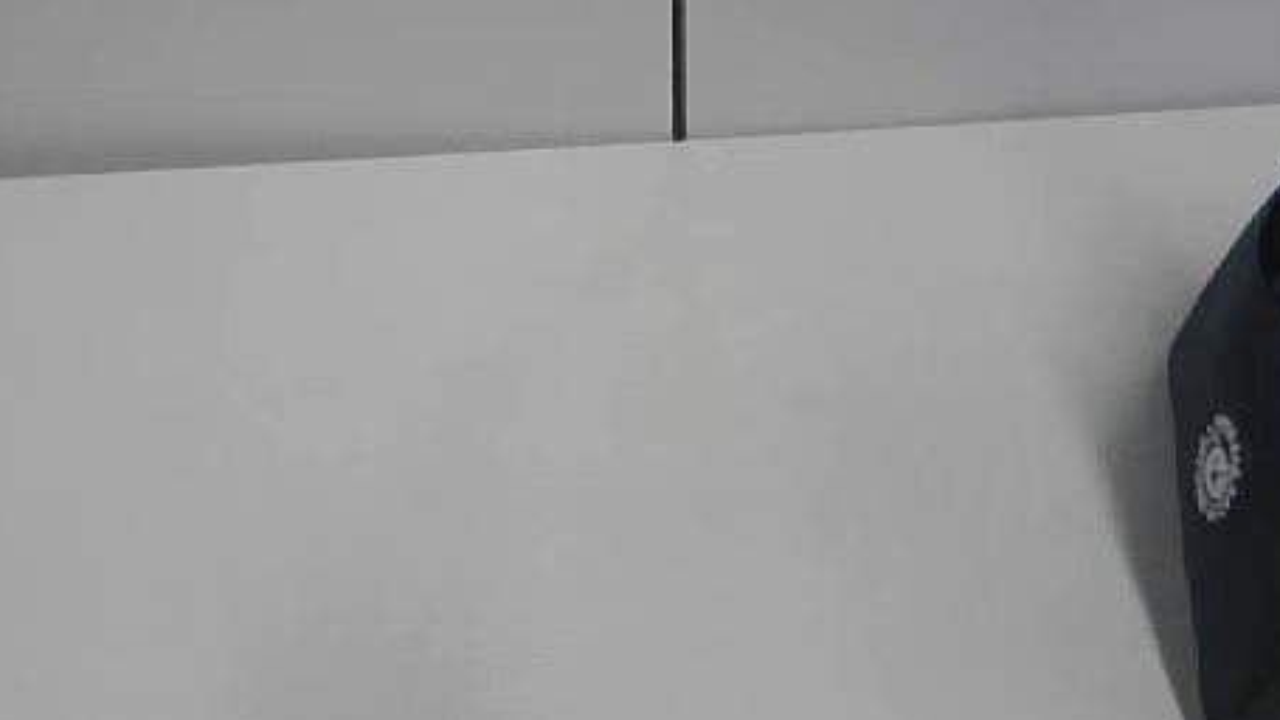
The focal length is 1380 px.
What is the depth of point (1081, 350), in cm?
56.4
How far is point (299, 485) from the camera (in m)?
0.505
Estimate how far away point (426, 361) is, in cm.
55.5
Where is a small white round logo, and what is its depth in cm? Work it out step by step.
Location: (1219, 448)
Edges: (1219, 414), (1219, 518)
Size in the image = 518 - 414 = 104 px
Real size ~ 3.4 cm
Depth = focal length * real size / size in the image = 1380 * 3.4 / 104 = 45.1 cm
